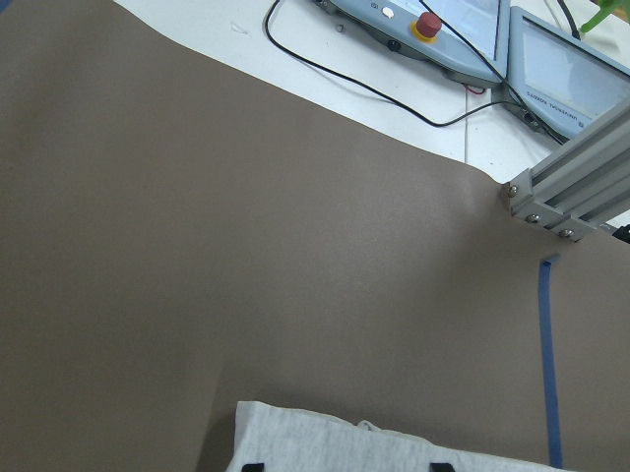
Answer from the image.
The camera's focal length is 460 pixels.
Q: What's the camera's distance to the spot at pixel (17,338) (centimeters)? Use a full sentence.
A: Looking through the camera, the spot at pixel (17,338) is about 20.1 centimetres away.
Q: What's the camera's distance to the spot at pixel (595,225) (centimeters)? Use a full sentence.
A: Looking through the camera, the spot at pixel (595,225) is about 34.6 centimetres away.
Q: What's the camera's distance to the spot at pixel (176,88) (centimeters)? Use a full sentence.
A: Looking through the camera, the spot at pixel (176,88) is about 29.4 centimetres away.
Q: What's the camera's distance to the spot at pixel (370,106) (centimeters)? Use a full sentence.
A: Looking through the camera, the spot at pixel (370,106) is about 51.9 centimetres away.
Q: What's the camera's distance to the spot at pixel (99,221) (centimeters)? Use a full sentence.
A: Looking through the camera, the spot at pixel (99,221) is about 23.8 centimetres away.
